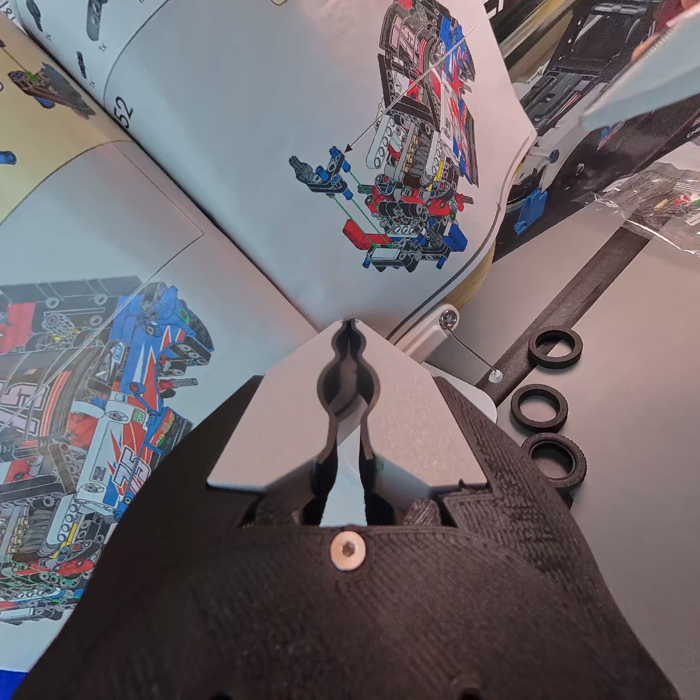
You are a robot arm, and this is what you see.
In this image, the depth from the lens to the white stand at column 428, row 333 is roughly 6 in.
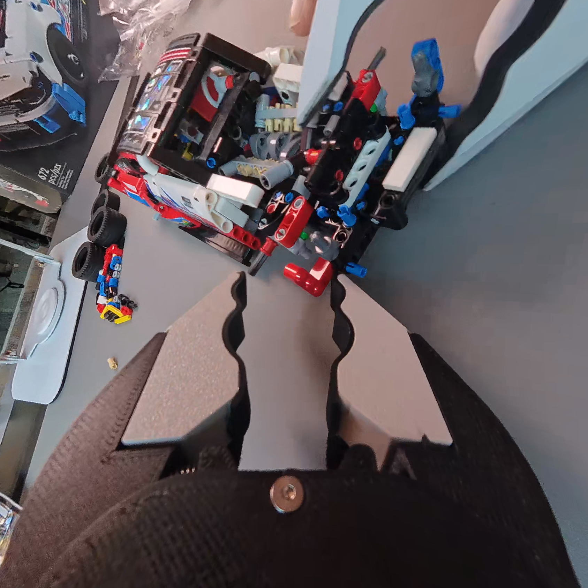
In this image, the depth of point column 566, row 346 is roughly 4 in.
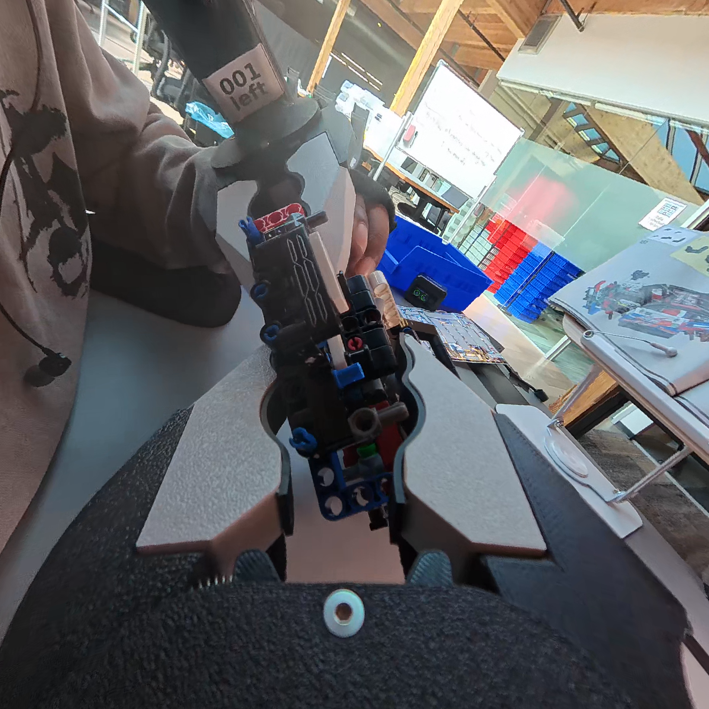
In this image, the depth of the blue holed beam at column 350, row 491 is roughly 4 in.
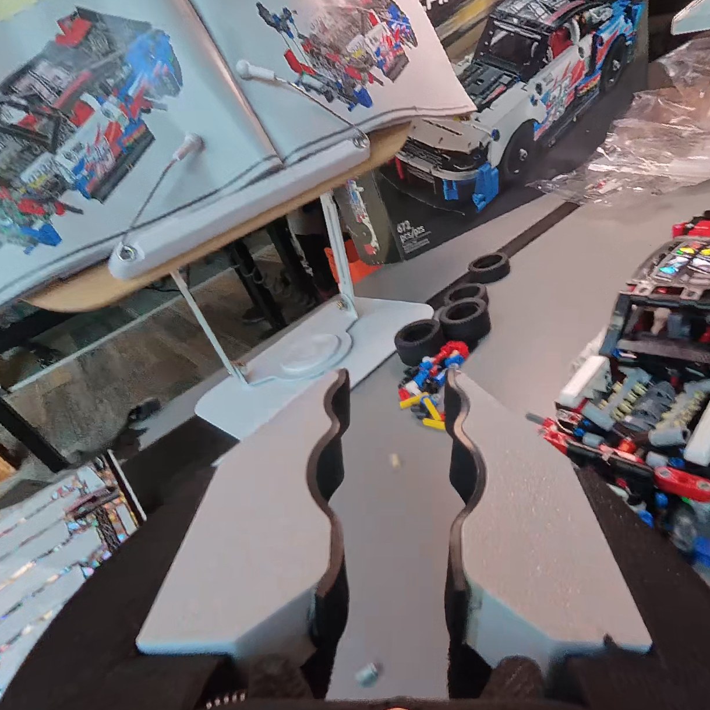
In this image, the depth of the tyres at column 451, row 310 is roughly 17 in.
